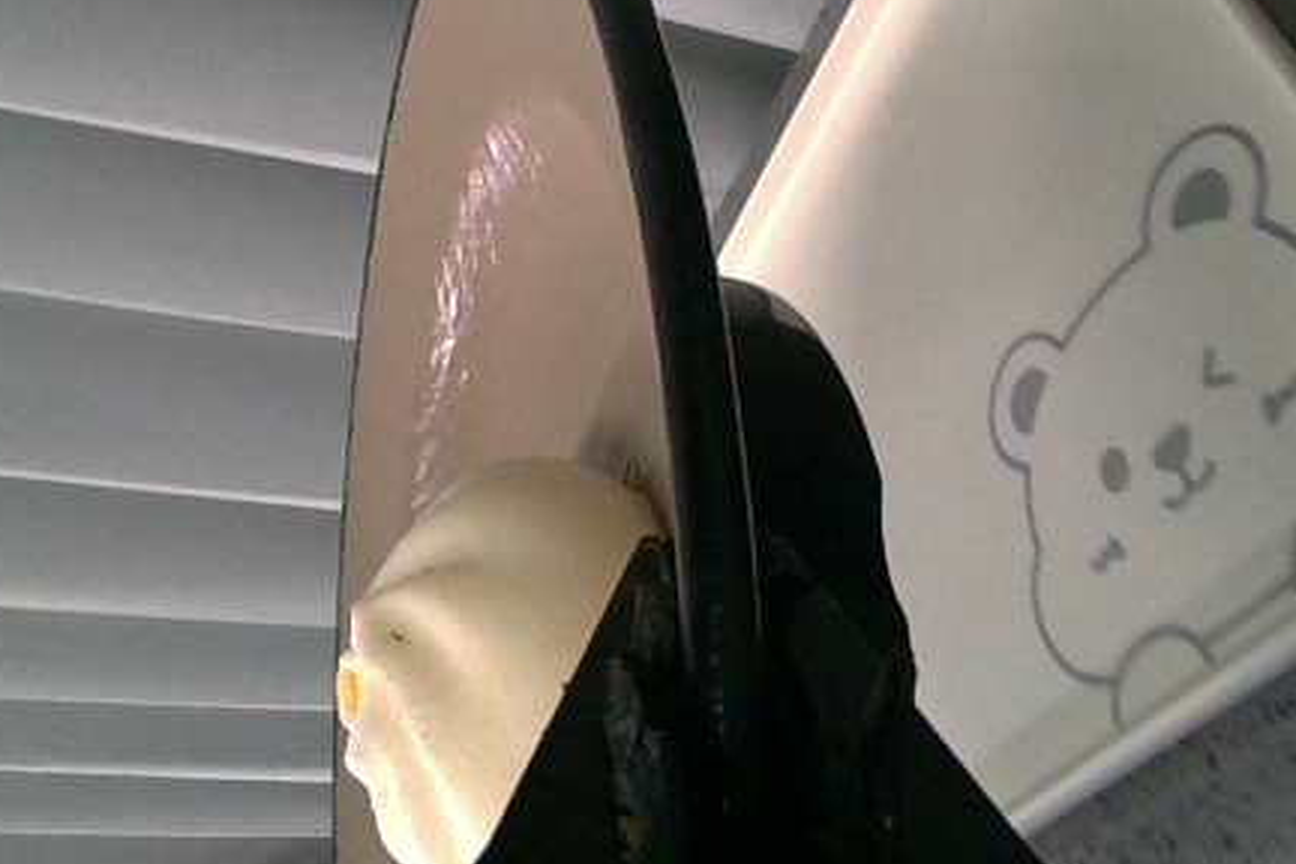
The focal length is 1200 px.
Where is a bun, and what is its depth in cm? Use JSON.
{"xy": [490, 667], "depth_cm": 13.3}
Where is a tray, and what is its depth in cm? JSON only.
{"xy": [1123, 346], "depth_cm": 26.2}
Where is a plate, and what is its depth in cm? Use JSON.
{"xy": [523, 229], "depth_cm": 20.3}
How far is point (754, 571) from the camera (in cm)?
8.0
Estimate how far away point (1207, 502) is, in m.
0.230
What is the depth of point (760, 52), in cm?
50.1
